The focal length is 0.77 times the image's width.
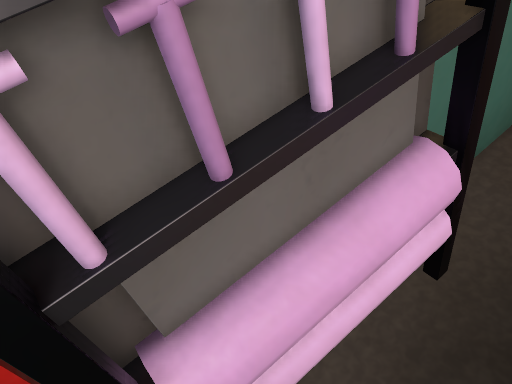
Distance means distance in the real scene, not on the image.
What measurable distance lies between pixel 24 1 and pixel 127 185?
0.20 m

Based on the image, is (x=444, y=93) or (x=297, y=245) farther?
(x=444, y=93)

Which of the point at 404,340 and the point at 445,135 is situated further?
the point at 404,340

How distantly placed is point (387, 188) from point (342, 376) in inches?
46.28

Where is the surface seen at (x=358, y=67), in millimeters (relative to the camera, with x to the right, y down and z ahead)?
(133, -161, 517)

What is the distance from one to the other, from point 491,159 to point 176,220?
7.521ft

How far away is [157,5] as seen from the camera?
11.47 inches

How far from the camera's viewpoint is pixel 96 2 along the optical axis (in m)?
0.31

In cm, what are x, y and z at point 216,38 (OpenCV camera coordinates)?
(-3.8, -14.8, 38.5)

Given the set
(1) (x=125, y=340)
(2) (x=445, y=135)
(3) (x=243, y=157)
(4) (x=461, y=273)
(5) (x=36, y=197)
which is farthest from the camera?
(4) (x=461, y=273)

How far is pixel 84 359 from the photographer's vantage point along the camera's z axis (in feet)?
1.27

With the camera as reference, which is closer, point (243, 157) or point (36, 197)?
point (36, 197)

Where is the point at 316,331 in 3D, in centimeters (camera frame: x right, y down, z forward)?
(10.4, 23.9, 68.3)

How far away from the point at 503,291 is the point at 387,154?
4.496 feet

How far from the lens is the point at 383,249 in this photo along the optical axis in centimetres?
65.3

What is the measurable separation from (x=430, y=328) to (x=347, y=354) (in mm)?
358

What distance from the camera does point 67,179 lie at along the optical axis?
1.185 feet

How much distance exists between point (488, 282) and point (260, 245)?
5.055 feet

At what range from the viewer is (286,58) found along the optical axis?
1.480 ft

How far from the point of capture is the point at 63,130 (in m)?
0.34

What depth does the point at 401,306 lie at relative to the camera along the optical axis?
1729 millimetres

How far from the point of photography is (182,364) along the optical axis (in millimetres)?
531

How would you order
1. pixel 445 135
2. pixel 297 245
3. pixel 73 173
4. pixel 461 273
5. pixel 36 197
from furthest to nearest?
pixel 461 273 → pixel 445 135 → pixel 297 245 → pixel 73 173 → pixel 36 197
